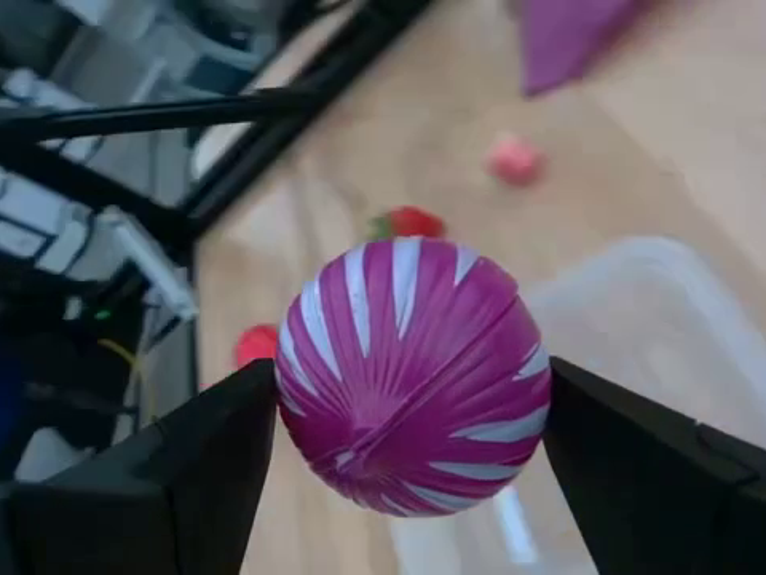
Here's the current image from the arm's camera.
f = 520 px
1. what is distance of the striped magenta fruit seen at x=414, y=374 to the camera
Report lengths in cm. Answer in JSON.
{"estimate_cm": 8.6}
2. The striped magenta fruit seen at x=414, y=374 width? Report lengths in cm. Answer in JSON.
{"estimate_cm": 5.0}
